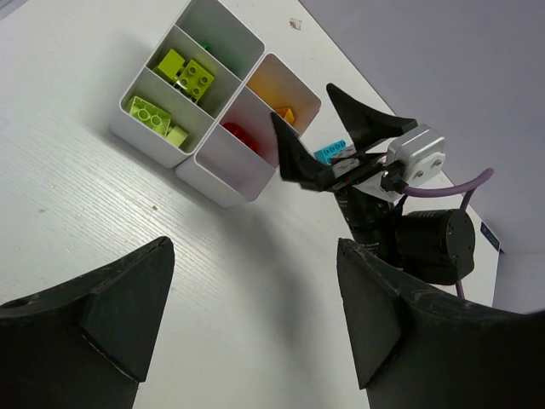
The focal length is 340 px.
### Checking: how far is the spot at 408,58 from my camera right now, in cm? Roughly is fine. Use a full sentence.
From where the picture was taken, the spot at 408,58 is about 63 cm away.

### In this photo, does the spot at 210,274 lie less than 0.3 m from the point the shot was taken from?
No

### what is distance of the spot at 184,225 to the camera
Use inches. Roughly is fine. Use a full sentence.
The spot at 184,225 sits 17 in from the camera.

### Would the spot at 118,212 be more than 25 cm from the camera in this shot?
Yes

